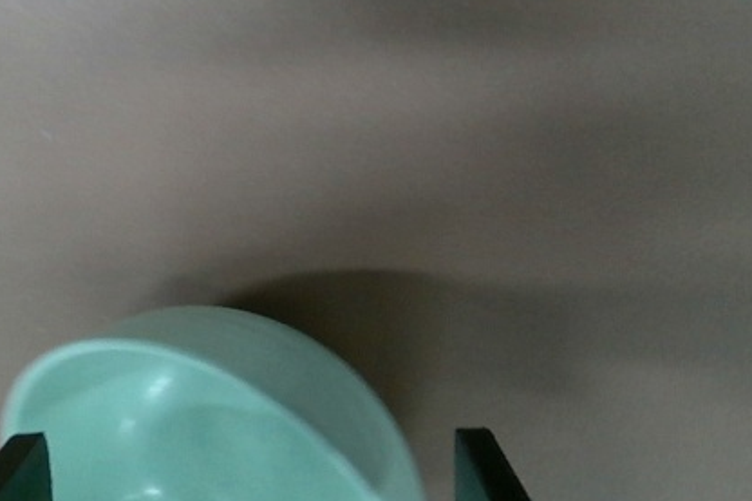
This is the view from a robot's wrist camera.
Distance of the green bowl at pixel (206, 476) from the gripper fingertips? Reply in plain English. About 10.4 cm.
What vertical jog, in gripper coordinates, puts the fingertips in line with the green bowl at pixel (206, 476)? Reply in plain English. You'd move 5.6 cm down.
